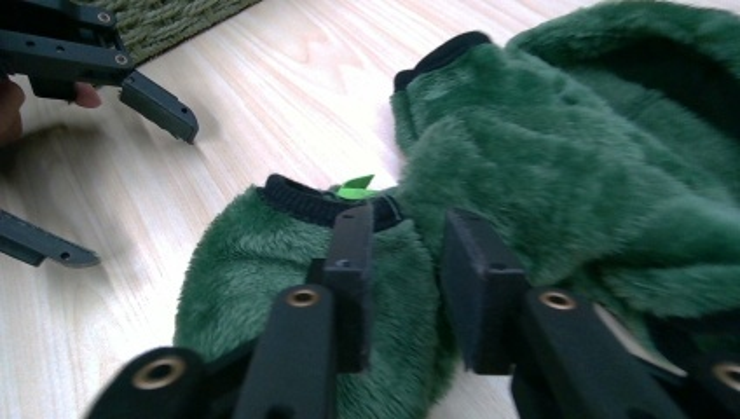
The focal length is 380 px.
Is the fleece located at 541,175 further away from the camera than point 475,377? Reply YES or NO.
NO
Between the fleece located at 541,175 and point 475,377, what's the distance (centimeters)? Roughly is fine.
Straight-line distance, the fleece located at 541,175 to point 475,377: 8 centimeters.
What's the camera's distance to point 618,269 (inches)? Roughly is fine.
The estimated depth of point 618,269 from the camera is 5 inches.
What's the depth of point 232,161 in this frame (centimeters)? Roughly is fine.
The camera is separated from point 232,161 by 21 centimeters.
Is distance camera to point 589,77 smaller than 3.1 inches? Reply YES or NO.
NO
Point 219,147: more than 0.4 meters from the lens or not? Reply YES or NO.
NO
